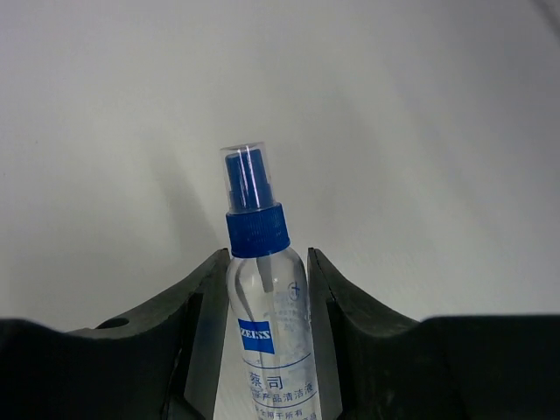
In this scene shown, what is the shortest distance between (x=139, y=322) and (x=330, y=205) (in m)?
0.168

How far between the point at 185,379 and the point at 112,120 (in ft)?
0.598

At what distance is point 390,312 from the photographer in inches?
3.20

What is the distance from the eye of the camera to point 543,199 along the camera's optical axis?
26.6 centimetres

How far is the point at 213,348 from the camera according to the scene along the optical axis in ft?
0.340

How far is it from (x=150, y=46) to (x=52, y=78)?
2.41 inches

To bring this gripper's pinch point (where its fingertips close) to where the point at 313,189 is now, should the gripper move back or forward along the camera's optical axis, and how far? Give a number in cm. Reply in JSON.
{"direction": "forward", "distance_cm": 7.8}

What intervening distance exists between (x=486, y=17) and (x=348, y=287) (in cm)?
31.0

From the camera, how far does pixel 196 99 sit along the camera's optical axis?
0.730ft

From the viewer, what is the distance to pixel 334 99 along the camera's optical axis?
244mm

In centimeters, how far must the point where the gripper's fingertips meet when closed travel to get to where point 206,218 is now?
7.4

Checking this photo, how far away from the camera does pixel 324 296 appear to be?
0.093 meters

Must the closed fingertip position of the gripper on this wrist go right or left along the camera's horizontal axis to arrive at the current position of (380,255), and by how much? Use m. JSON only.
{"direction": "right", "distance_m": 0.070}

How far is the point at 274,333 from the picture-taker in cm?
12.8

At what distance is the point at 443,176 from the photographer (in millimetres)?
251

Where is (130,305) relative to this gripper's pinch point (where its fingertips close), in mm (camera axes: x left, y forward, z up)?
(79, 43, -33)

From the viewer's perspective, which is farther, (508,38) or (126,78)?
(508,38)

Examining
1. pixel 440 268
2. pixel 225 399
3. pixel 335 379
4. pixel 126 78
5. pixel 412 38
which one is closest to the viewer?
pixel 335 379

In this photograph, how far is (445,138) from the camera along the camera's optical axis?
0.845 ft

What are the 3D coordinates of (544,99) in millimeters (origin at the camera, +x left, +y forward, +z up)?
(-220, 286, 95)

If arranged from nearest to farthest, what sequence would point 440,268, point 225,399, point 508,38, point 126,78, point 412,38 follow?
point 225,399 < point 126,78 < point 440,268 < point 412,38 < point 508,38

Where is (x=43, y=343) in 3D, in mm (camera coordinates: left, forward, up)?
(25, 36, -14)

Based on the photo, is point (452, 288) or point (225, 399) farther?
point (452, 288)

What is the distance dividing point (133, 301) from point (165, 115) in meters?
0.113

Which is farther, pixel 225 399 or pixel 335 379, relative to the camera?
pixel 225 399

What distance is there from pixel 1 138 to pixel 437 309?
0.937ft

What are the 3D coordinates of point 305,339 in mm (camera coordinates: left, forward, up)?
(-9, 135, -50)
